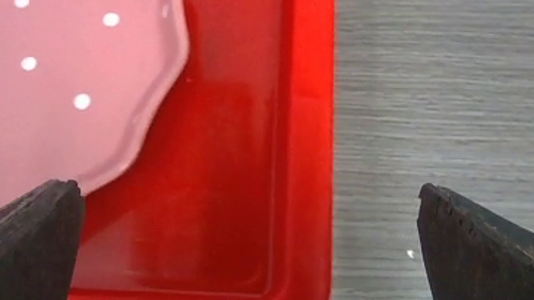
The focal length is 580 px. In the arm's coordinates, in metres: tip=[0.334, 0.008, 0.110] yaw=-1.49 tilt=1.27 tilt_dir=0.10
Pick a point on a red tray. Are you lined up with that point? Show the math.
Red tray: at (207, 252)
Spot straight below the gripper: (267, 260)
Offset right in the picture: about -0.026 m
Offset up in the picture: about 0.004 m
Picture right, in the arm's axes = (cos(yaw), sin(yaw)) = (cos(-1.49), sin(-1.49)) = (0.081, -0.997)
Picture up, in the arm's axes = (-sin(yaw), cos(yaw)) = (0.997, 0.081)
Move = offset right * picture right + offset up * picture up = -0.026 * (0.081, -0.997) + 0.004 * (0.997, 0.081) = (0.002, 0.026) m
Target = tip + move = (0.334, 0.008) + (0.002, 0.026) = (0.336, 0.034) m
Length of the move = sqrt(0.002^2 + 0.026^2) = 0.026 m
Lined up (within 0.02 m)? 0.026 >= 0.02, so no
